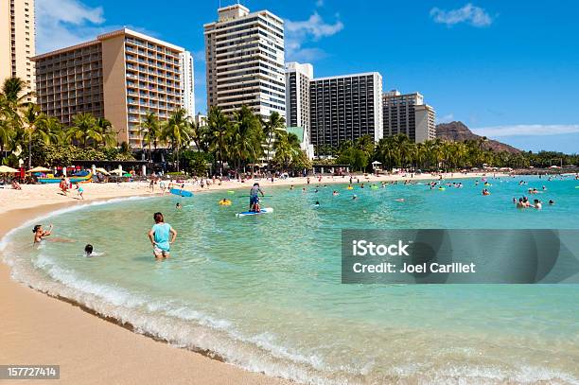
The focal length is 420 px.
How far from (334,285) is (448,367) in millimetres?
4244

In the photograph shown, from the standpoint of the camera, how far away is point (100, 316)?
716cm

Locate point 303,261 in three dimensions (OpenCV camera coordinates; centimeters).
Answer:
(39, 196, 1202)

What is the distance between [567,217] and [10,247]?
27.1 meters

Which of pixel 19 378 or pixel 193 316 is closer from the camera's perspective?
pixel 19 378

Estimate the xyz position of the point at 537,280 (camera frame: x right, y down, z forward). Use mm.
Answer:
(5786, 2050, 9891)

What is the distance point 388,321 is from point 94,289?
5.93 metres

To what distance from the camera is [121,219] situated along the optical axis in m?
23.8

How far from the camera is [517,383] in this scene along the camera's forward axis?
191 inches

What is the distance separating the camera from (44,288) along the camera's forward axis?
8.84 meters

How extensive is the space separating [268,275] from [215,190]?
46.3 meters

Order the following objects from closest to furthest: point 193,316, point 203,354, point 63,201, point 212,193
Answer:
point 203,354
point 193,316
point 63,201
point 212,193

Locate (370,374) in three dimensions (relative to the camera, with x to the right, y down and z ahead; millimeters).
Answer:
(968, 2174, 5082)

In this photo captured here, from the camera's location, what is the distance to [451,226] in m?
20.5

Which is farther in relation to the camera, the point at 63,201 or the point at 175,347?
the point at 63,201

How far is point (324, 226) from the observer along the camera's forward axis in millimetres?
20219

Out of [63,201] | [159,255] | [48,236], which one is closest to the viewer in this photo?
[159,255]

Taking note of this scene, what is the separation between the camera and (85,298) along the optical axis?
26.4 ft

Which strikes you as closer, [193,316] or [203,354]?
[203,354]

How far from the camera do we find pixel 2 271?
10.5 m

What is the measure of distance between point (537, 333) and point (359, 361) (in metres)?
3.05

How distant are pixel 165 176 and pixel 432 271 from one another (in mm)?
55734

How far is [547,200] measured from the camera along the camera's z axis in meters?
38.8
